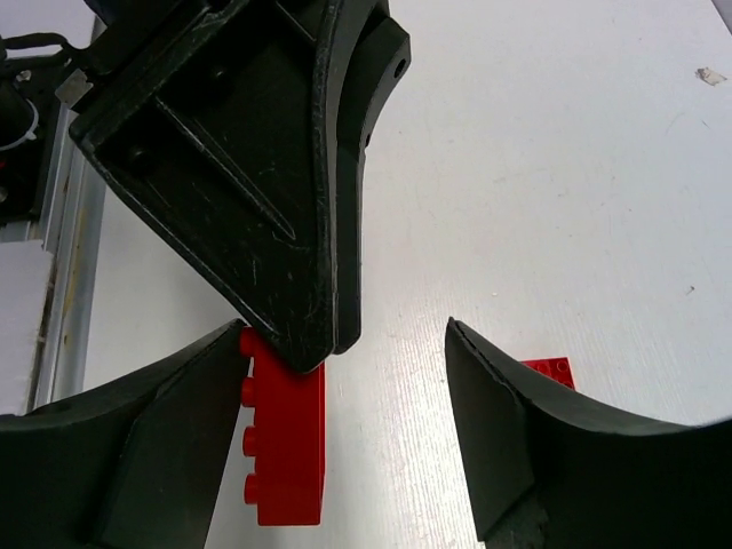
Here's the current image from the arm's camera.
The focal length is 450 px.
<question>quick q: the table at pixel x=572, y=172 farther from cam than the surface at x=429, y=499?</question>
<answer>Yes.</answer>
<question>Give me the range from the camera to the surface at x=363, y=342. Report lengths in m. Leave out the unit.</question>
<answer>0.377</answer>
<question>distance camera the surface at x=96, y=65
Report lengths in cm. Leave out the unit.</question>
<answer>11.2</answer>
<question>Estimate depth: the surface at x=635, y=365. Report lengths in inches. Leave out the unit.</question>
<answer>14.6</answer>
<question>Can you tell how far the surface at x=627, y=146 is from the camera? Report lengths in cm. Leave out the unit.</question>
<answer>45.4</answer>
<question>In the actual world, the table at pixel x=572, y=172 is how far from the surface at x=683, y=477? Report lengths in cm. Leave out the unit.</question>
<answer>45.3</answer>
